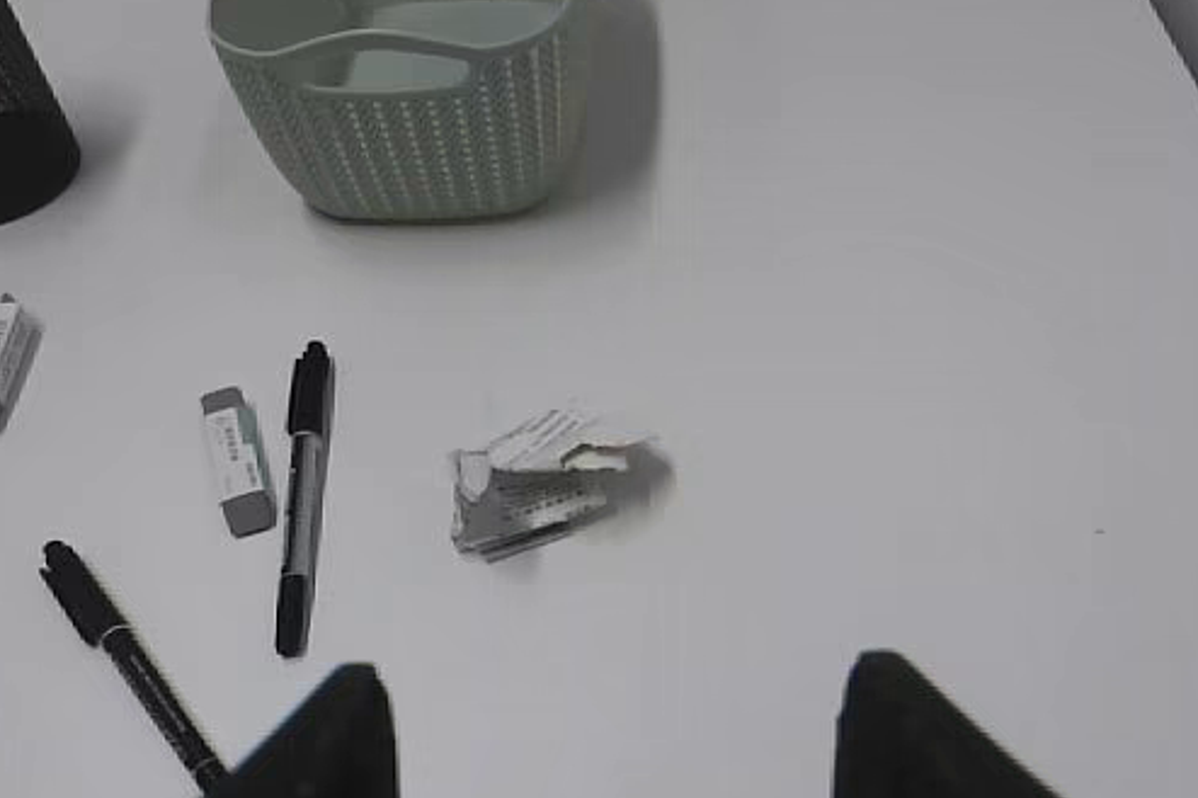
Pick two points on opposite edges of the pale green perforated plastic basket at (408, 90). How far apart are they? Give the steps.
Physical size ≈ 13.7 cm
Edge pixels: (236, 92), (585, 92)
Size in pixels = 585 - 236 = 349 px
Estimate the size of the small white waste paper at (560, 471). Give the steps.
Physical size ≈ 7.1 cm
Edge pixels: (455, 519), (643, 434)
Size in pixels = sqrt((643 - 455)^2 + (519 - 434)^2) = 206 px
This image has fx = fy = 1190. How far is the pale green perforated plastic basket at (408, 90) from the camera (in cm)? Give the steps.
Distance = focal length * physical size / size in pixels = 1190 * 13.7 / 349 = 46.7 cm
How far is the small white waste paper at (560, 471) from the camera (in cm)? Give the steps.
Distance = focal length * physical size / size in pixels = 1190 * 7.1 / 206 = 41.0 cm
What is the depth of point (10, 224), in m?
0.537
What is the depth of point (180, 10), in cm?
63.7
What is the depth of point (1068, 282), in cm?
47.4
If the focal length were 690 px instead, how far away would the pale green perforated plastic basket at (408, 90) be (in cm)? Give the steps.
Distance = focal length * physical size / size in pixels = 690 * 13.7 / 349 = 27.1 cm
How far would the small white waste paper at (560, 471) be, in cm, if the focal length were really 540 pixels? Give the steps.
Distance = focal length * physical size / size in pixels = 540 * 7.1 / 206 = 18.6 cm
